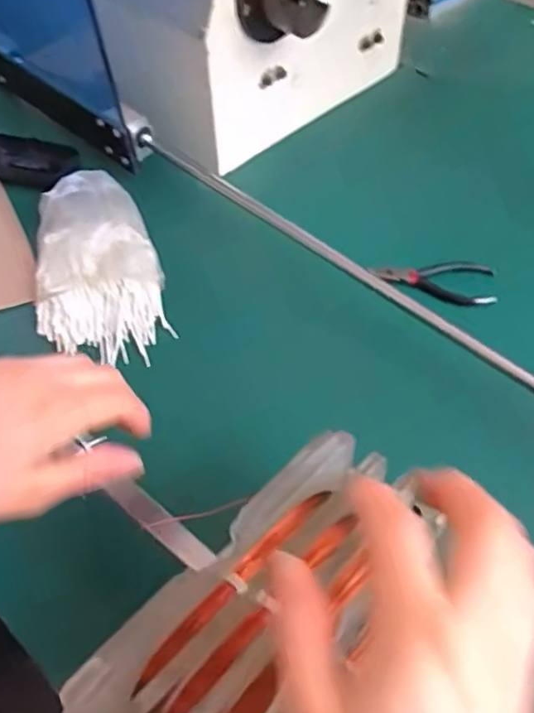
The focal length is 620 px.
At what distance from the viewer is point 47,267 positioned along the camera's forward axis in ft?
1.835

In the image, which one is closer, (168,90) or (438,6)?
(168,90)

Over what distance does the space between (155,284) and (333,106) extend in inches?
13.83

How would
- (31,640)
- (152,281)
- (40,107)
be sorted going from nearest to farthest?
(31,640) → (152,281) → (40,107)

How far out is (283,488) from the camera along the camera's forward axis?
1.067 ft

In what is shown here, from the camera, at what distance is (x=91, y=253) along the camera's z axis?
1.854 ft

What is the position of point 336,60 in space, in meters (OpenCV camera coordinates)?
(0.079, -0.331, 0.715)

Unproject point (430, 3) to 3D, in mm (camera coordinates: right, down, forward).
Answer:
(230, -491, 890)

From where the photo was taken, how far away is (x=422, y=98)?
0.717 m

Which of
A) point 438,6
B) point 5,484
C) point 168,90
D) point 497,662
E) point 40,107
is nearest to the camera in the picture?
point 497,662

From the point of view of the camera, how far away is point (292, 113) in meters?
0.703

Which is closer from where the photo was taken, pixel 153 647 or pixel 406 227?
pixel 153 647

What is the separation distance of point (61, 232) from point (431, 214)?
0.417 meters

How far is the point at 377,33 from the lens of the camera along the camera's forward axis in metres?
0.739

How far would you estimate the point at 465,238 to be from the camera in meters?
0.753

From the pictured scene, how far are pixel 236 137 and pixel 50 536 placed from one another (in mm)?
437

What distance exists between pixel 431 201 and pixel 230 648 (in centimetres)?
59.0

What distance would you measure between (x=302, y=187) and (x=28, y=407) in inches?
19.92

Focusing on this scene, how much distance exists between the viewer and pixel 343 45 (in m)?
0.708

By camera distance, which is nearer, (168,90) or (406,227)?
(168,90)

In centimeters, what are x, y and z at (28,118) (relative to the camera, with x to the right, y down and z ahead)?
(-26.7, -26.5, 71.9)

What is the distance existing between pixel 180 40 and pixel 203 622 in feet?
1.717

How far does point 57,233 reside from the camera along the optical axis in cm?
57.1
